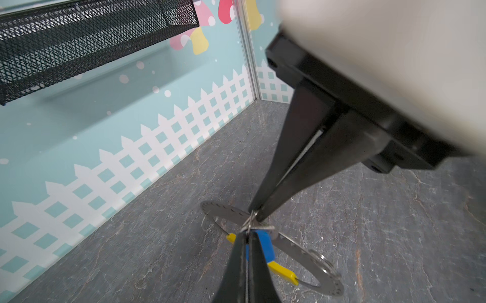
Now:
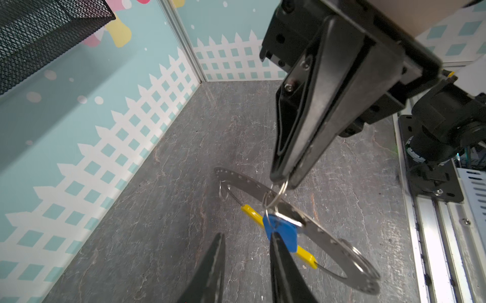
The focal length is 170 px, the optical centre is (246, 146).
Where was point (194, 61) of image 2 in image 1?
[254, 79]
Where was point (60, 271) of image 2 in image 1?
[92, 230]
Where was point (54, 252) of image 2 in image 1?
[94, 211]
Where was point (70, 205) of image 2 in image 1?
[119, 175]
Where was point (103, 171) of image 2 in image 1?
[152, 154]
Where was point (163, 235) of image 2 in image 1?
[180, 232]
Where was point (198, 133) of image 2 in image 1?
[240, 143]
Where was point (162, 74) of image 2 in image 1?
[223, 84]
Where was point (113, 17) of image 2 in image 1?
[197, 25]
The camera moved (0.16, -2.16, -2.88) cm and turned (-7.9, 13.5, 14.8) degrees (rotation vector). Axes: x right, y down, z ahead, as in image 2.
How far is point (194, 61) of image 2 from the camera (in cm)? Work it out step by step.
Same point in image 1: (254, 79)
Lens distortion: small, but non-square pixels can throw off triangulation
Estimated depth ≈ 76.2 cm
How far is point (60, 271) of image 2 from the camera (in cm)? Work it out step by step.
Same point in image 1: (92, 230)
Lens distortion: small, but non-square pixels can throw off triangulation
Estimated depth ≈ 44.1 cm
